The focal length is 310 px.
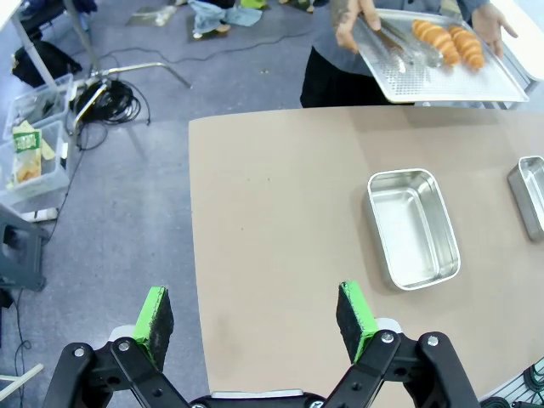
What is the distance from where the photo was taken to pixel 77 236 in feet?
4.52

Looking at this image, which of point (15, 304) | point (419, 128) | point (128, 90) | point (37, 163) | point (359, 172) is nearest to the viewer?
point (359, 172)

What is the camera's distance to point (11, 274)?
1.03m

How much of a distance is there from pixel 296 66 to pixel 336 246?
5.446 feet

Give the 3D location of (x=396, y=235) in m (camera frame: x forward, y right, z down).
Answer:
(0.474, 0.215, 0.041)

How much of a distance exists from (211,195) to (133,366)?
1.373ft

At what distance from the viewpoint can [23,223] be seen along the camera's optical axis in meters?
1.19

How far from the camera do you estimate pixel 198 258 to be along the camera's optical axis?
17.97 inches

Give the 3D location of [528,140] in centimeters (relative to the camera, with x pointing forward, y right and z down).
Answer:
(57.6, 68.2, -18.1)

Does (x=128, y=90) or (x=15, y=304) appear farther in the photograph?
(x=128, y=90)

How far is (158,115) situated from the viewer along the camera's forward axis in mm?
1647

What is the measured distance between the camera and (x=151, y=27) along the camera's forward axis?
196.9cm

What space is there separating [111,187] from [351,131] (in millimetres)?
1341

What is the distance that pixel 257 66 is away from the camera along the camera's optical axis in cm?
180.0

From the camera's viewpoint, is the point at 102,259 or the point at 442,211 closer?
the point at 442,211

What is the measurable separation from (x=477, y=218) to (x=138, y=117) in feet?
5.61

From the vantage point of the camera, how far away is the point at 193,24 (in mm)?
1972

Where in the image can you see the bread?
[448, 41]
